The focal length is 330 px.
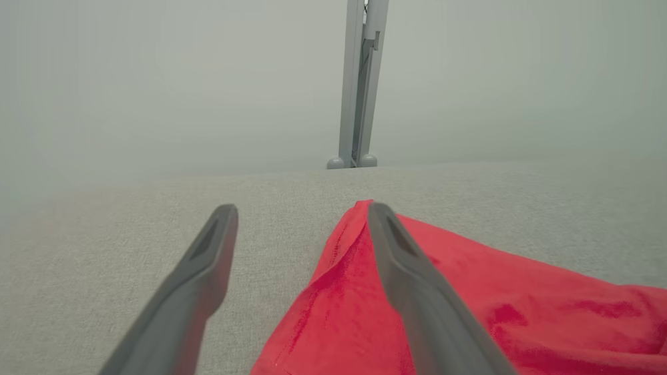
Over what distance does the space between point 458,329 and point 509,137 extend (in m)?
0.834

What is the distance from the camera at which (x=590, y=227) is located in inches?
13.60

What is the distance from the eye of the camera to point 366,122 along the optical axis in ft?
2.393

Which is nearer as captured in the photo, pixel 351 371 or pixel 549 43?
pixel 351 371

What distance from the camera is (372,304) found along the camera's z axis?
0.242m

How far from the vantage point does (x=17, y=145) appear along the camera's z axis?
63.5cm

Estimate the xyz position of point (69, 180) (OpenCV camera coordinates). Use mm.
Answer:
(-600, -17, 694)

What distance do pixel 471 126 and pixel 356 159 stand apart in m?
0.269

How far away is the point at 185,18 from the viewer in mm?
560

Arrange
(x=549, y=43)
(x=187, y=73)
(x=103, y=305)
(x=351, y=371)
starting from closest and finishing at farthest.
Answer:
1. (x=351, y=371)
2. (x=103, y=305)
3. (x=187, y=73)
4. (x=549, y=43)

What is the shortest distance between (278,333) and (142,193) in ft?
0.923

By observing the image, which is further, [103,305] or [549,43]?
[549,43]

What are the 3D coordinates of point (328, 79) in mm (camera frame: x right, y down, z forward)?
(-9, -219, 656)

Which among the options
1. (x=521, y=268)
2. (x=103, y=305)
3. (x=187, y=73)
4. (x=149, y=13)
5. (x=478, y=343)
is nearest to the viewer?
(x=478, y=343)

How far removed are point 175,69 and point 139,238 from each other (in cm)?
41.5

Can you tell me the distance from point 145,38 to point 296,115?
1.032ft

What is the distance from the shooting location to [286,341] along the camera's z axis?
0.216 metres

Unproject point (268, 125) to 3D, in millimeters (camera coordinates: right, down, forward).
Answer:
(-139, -133, 690)

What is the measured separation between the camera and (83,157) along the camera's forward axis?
26.39 inches

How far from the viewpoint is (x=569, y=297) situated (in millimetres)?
243

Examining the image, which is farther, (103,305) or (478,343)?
(103,305)

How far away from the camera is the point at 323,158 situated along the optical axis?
0.753 m

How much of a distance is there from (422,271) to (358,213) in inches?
8.41
